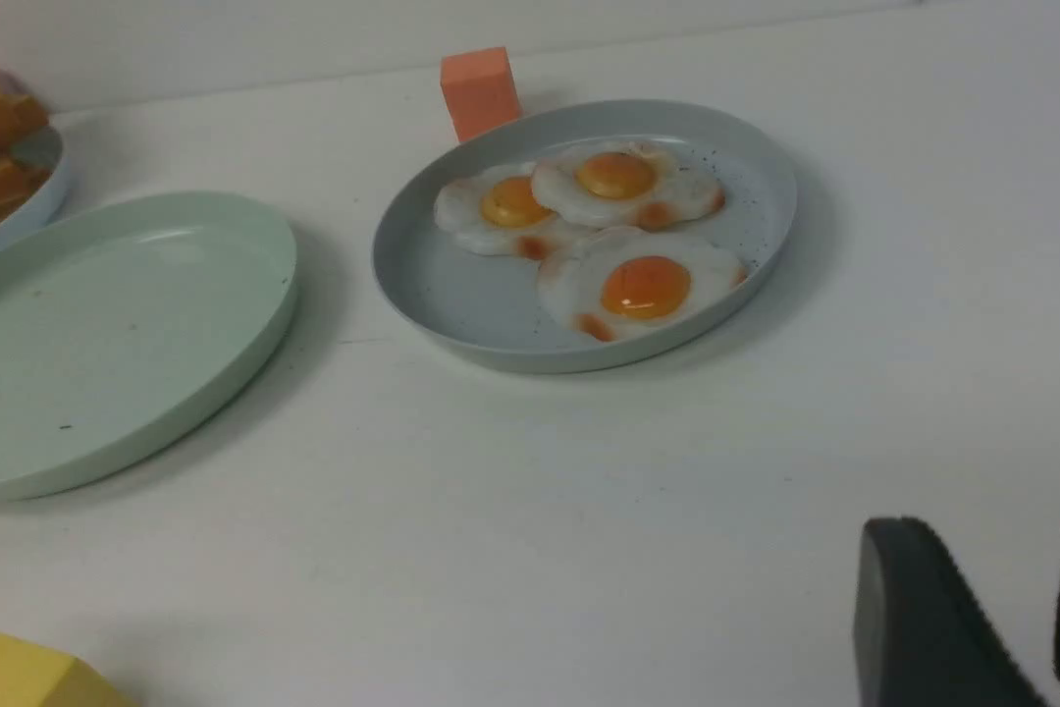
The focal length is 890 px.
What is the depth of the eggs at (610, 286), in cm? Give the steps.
Actual span ≈ 7.8 cm
Edges: (546, 311), (716, 246)
Apparent span = √((716 - 546)² + (311 - 246)²) = 182 px
Distance = focal length · actual span / apparent span = 890 · 7.8 / 182 = 38.1 cm
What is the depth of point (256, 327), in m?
0.388
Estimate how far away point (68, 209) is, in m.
0.506
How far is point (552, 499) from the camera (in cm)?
30.2
